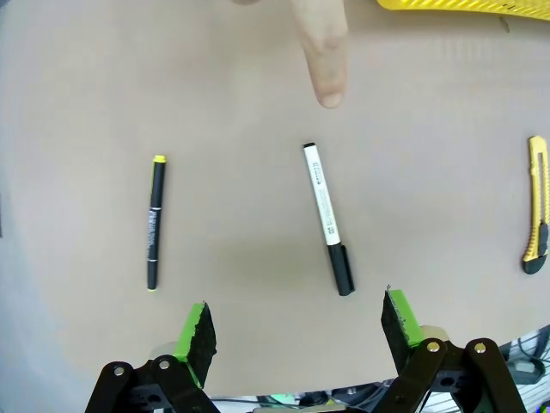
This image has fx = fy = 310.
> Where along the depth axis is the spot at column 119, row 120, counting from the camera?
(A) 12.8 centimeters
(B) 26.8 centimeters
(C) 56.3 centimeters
B
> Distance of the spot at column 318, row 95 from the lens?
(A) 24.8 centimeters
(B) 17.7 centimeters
A
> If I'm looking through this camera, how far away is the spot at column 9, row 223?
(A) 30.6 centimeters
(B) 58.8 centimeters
A
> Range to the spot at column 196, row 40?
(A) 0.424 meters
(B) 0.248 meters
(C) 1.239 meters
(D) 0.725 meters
B
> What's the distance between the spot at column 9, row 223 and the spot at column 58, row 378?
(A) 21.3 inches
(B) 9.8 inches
B
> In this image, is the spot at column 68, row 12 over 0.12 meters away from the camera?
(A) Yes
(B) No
A
